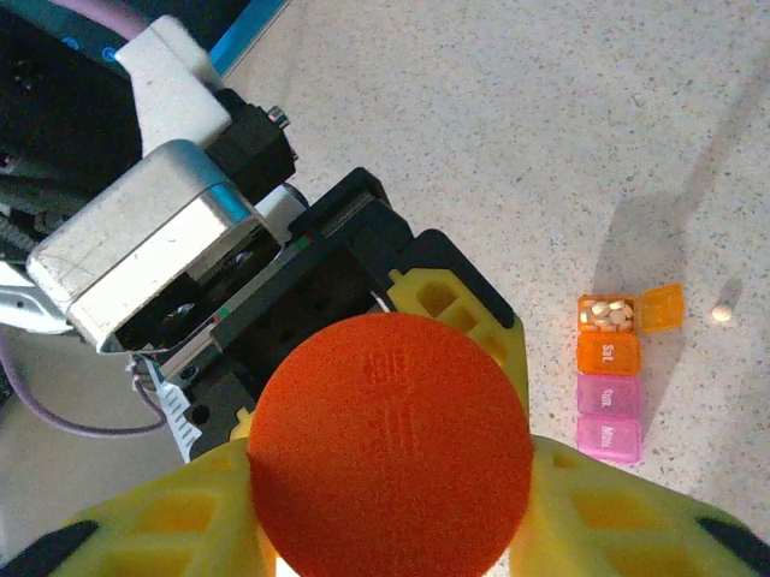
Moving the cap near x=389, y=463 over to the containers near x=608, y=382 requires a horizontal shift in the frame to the right.
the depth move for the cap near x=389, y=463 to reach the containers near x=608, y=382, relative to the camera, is farther
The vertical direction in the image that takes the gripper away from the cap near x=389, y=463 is down.
